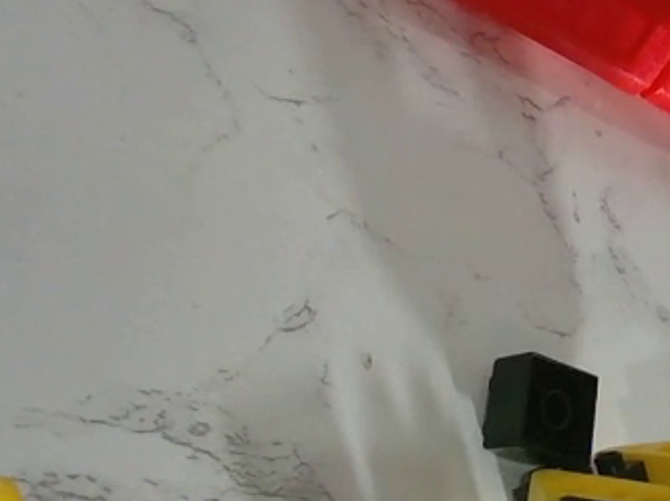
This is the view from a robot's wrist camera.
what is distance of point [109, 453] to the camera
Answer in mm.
Somewhere near 208 millimetres.

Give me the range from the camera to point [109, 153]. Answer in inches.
Estimated at 9.0 inches.

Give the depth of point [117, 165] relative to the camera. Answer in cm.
I'd estimate 22.8 centimetres.

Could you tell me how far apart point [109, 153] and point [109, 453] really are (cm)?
My estimate is 8.2 centimetres.

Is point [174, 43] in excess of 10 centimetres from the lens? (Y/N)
Y.

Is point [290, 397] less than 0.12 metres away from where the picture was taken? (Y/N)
N.

